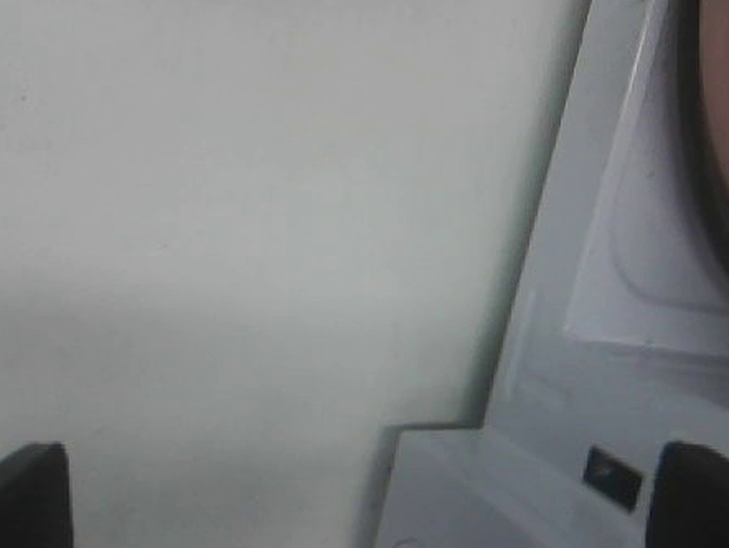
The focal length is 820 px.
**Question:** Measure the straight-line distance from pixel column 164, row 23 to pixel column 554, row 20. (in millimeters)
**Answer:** I get 143 mm.

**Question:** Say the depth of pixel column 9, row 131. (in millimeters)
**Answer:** The camera is 235 mm from pixel column 9, row 131.

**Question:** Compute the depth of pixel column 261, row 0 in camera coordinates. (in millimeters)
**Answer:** 259 mm or so.

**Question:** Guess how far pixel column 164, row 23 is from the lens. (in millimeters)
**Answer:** That's 248 mm.

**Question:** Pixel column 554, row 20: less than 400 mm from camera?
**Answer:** Yes

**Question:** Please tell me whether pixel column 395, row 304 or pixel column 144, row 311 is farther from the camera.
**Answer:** Farther: pixel column 395, row 304

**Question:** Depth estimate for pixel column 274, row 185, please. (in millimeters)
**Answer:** Pixel column 274, row 185 sits about 272 mm away.

